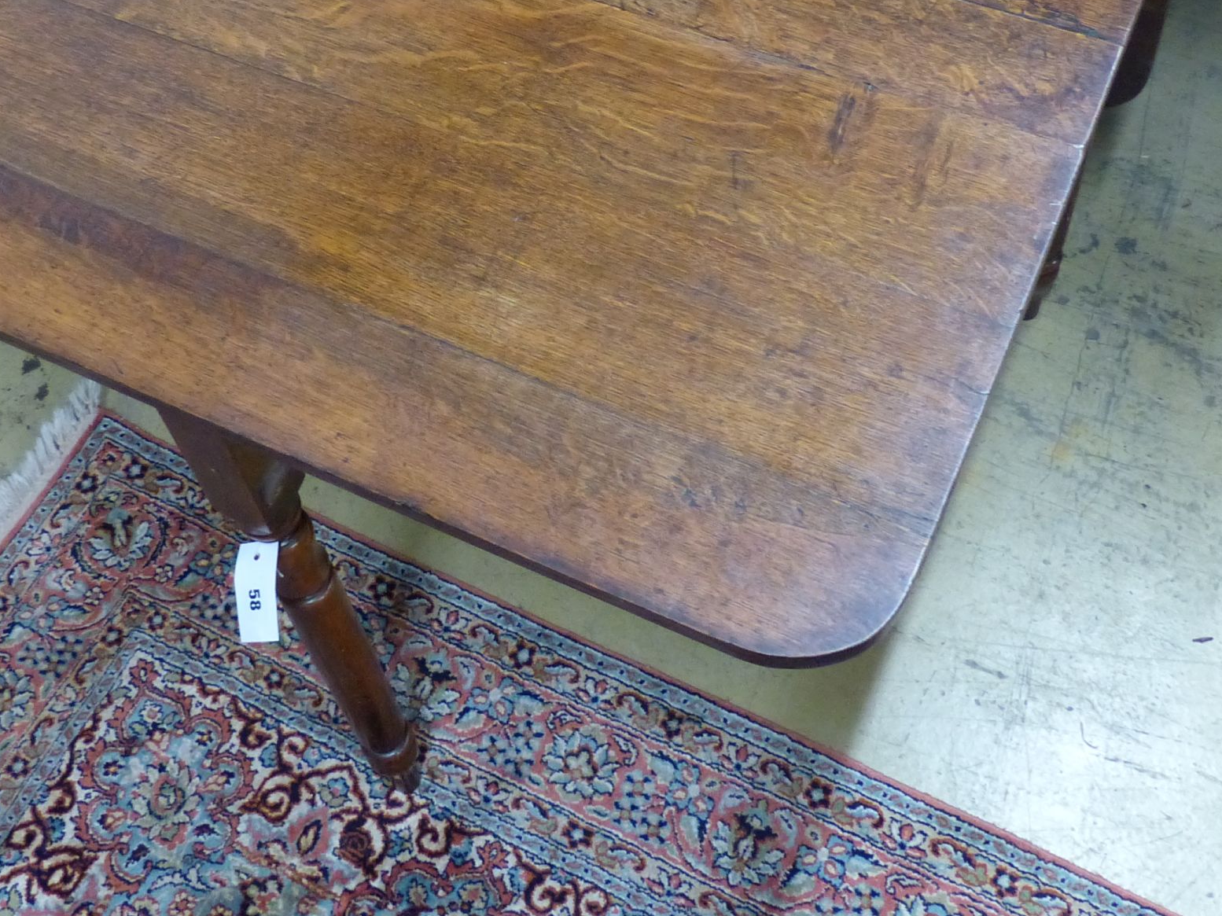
Please report the distance between the lens and the wooden table top seen at [506, 77]. (Unit: m) No need to be exact. Leave out the unit.
=> 1.5
From this vantage point, how far off is the turned pedestal leg seen at [301, 586], in m? No need to be exact. Leave out the unit.
=> 1.7
